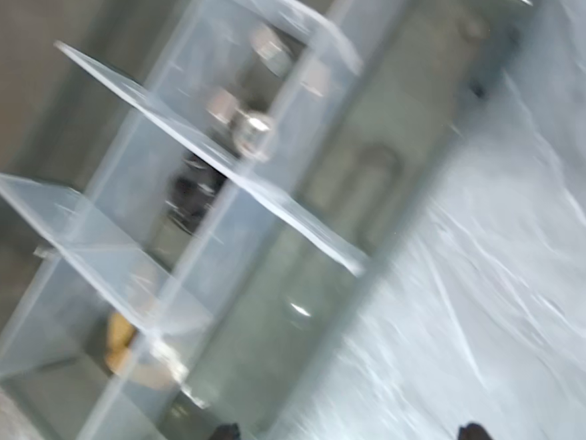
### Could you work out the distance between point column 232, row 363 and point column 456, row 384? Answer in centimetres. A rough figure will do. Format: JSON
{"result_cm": 12}

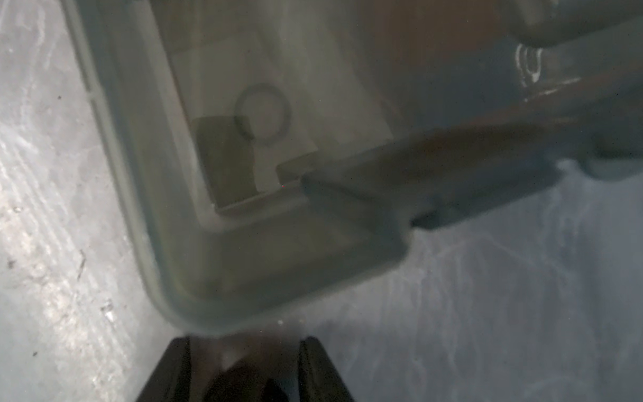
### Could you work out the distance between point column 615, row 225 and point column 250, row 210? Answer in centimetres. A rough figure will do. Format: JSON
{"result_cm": 11}

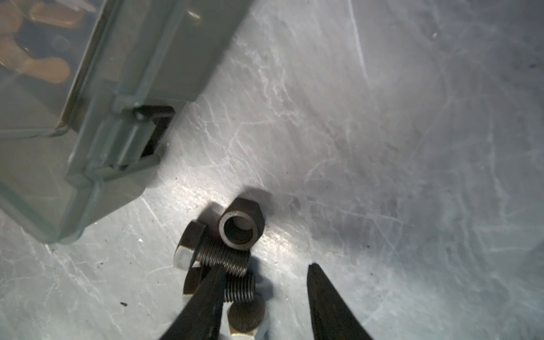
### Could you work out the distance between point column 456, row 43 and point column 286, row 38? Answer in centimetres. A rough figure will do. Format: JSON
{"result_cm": 7}

